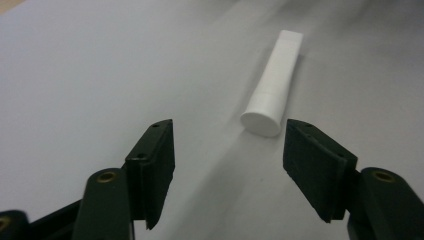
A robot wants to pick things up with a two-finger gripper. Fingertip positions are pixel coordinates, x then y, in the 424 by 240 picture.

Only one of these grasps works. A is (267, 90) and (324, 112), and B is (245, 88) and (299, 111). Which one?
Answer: B

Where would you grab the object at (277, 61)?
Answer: [[249, 77], [304, 91]]

